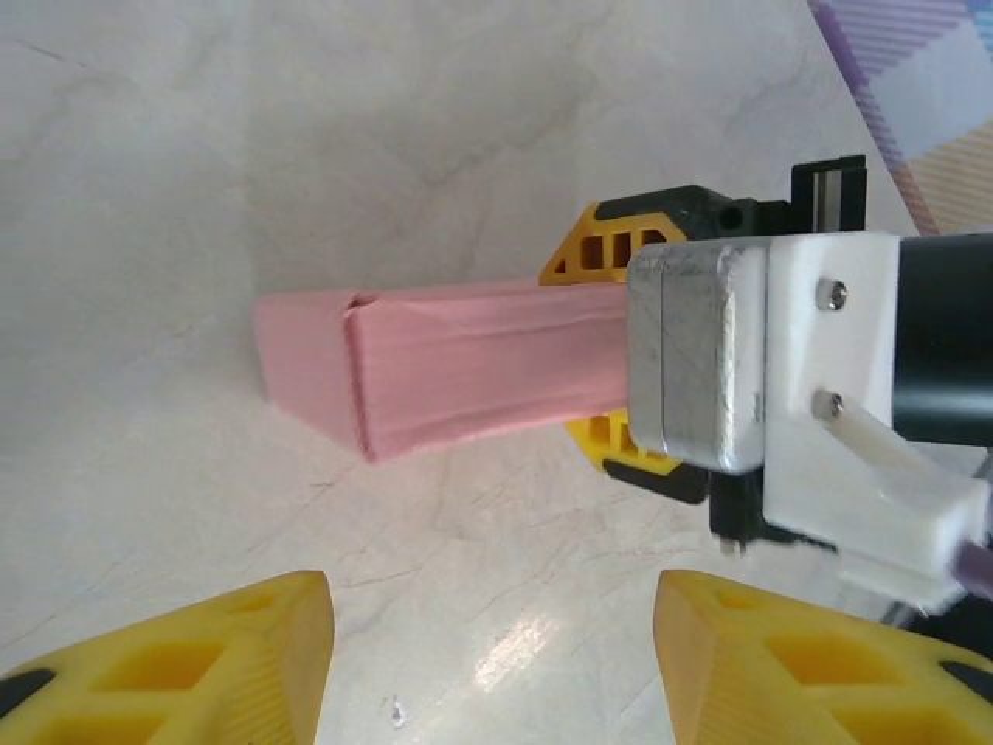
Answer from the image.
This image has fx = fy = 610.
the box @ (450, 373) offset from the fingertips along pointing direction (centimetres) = 7.4
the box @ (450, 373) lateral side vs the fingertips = left
